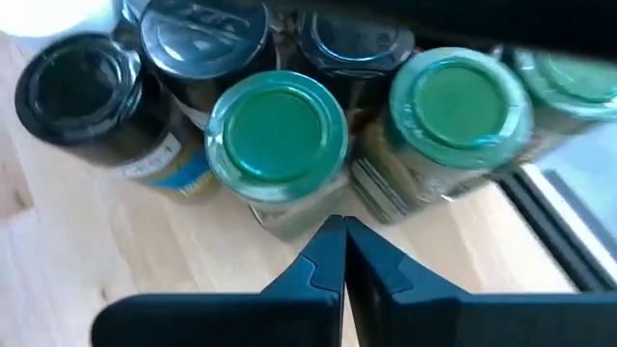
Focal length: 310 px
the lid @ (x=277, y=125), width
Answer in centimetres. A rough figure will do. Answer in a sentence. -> The breadth of the lid @ (x=277, y=125) is about 4 centimeters.
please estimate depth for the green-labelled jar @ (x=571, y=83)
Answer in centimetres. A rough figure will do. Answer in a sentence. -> The distance from the camera to the green-labelled jar @ (x=571, y=83) comes out to 10 centimeters.
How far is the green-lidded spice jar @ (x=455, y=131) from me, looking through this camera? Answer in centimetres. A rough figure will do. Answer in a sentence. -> The green-lidded spice jar @ (x=455, y=131) sits 10 centimeters from the camera.
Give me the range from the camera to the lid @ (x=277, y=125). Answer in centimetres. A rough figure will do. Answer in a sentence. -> Measured from the camera, the lid @ (x=277, y=125) is 9 centimeters away.
